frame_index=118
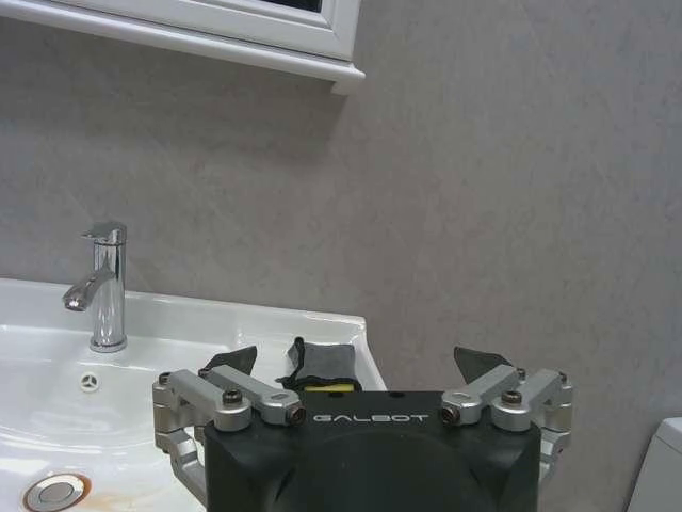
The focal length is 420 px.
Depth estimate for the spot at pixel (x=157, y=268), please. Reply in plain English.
68.7 centimeters or so.
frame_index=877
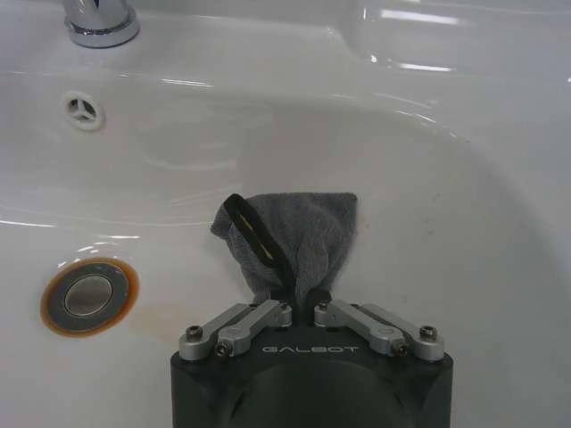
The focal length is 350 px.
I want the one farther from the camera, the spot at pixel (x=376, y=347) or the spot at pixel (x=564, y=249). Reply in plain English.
I'd go with the spot at pixel (x=564, y=249).
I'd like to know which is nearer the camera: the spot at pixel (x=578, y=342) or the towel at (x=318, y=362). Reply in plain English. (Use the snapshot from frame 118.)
Closer: the towel at (x=318, y=362)
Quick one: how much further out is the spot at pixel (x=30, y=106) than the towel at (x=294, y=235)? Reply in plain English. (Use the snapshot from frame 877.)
Roughly 4.3 centimeters farther from the camera.
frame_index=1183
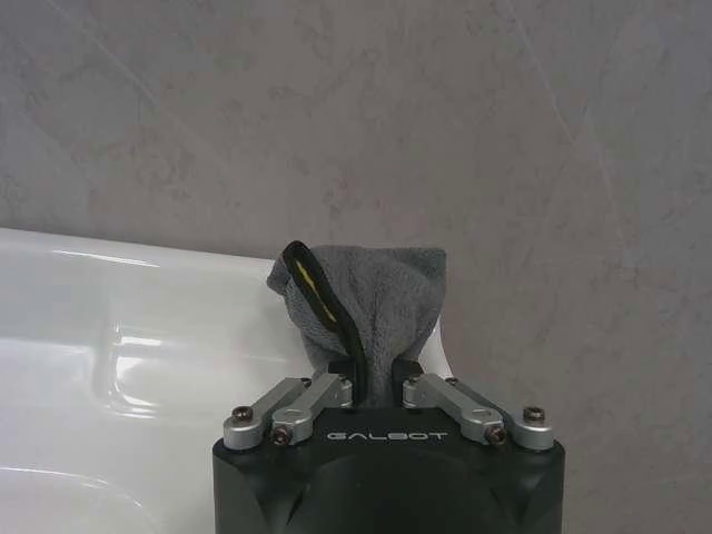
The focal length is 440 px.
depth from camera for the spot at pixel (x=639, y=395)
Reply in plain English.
About 43.5 centimeters from the camera.
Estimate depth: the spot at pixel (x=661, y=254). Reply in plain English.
Approximately 35.6 centimeters.
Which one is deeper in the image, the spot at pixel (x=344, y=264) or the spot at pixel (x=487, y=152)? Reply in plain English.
The spot at pixel (x=487, y=152) is deeper.
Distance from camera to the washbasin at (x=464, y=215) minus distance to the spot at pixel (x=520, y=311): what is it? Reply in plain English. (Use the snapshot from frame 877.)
The washbasin at (x=464, y=215) sits 3.6 centimeters further back.
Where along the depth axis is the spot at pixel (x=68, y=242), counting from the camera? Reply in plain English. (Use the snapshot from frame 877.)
Looks like 28.4 centimeters.
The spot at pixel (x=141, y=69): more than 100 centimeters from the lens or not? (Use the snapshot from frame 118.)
No.
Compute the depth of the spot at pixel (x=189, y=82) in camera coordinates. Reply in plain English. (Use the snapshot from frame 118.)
About 63.0 centimeters from the camera.
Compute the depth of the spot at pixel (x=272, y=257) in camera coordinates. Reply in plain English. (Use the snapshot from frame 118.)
It's 70.8 centimeters away.
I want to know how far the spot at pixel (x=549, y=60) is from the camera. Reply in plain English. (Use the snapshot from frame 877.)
It's roughly 24.5 centimeters from the lens.
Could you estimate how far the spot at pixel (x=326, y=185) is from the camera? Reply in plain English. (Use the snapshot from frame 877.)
Roughly 25.3 centimeters from the viewpoint.
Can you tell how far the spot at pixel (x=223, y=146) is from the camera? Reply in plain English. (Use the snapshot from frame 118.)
65.7 centimeters.
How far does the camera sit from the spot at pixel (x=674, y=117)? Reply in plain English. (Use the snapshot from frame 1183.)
Close to 30.1 centimeters.
